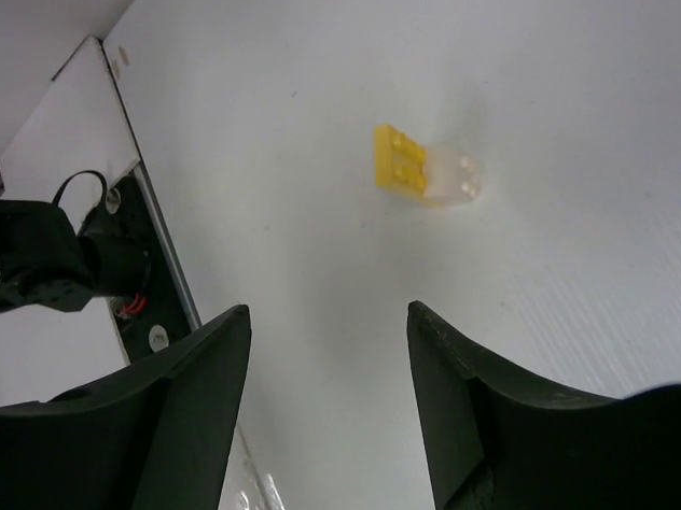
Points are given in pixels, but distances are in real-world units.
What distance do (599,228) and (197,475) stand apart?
246 millimetres

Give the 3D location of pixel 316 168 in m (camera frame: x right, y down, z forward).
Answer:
(-0.020, -0.070, 0.346)

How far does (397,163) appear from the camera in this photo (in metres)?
0.216

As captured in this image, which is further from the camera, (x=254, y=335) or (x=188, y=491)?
(x=254, y=335)

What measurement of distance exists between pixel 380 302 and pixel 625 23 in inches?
8.96

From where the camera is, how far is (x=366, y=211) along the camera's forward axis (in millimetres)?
323

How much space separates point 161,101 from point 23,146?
11.86 inches

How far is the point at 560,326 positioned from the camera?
256 millimetres

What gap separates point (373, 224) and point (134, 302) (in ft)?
0.942

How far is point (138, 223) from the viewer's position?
45.4 centimetres

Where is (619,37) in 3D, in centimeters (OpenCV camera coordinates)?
(16.0, -12.5, 24.1)

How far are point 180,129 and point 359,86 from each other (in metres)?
0.206

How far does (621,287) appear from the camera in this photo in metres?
0.240

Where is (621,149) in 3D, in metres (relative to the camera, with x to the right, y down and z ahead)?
(0.161, -0.061, 0.240)

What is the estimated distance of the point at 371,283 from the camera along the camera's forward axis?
32.1 cm

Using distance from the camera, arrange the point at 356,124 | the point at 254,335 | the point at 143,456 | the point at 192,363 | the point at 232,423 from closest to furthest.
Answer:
1. the point at 143,456
2. the point at 192,363
3. the point at 232,423
4. the point at 356,124
5. the point at 254,335

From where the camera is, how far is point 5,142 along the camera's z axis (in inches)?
24.12

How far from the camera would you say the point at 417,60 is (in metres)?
0.302

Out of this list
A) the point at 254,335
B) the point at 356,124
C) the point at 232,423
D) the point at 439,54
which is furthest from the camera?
the point at 254,335

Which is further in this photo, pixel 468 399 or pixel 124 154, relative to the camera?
pixel 124 154

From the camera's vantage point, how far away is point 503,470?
0.060 metres

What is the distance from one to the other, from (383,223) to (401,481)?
190 mm

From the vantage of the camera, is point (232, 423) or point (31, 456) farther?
point (232, 423)
